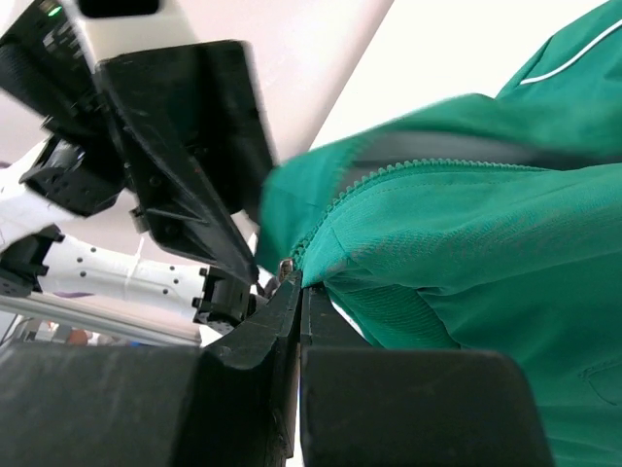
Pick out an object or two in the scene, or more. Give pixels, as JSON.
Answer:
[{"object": "slider", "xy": [285, 265]}]

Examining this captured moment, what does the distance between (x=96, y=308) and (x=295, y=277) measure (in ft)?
2.665

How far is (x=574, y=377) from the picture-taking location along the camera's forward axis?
0.549 feet

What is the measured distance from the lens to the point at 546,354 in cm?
16.8

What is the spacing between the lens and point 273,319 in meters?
0.095

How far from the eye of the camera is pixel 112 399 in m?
0.031

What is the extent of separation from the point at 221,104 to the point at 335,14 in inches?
26.70

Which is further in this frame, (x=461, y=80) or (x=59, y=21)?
(x=461, y=80)

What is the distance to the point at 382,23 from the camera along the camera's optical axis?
2.575 feet

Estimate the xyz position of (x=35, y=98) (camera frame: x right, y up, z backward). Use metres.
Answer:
(-0.182, 0.084, -0.241)

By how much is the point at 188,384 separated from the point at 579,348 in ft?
0.609

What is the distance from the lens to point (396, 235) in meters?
0.129

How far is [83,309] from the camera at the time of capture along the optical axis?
77.3 cm

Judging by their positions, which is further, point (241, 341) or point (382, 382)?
point (241, 341)

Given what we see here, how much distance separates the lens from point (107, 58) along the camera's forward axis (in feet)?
0.569

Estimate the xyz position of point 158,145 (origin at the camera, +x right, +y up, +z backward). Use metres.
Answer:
(-0.077, 0.041, -0.182)

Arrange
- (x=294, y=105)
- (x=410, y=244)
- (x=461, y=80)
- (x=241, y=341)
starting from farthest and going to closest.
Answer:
(x=294, y=105)
(x=461, y=80)
(x=410, y=244)
(x=241, y=341)

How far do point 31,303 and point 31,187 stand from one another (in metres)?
0.541
